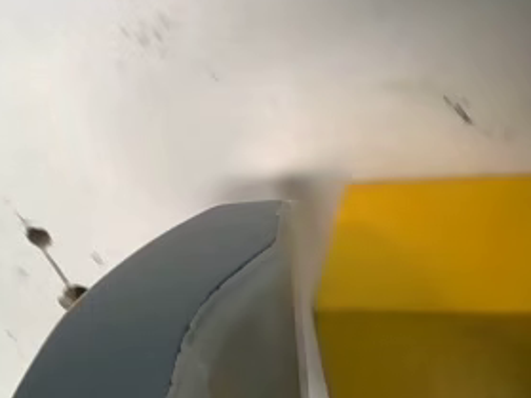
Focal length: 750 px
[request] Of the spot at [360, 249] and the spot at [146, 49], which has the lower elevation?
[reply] spot at [146, 49]
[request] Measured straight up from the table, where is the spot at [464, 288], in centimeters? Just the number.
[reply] 3.8
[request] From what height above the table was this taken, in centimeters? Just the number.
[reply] 12.9
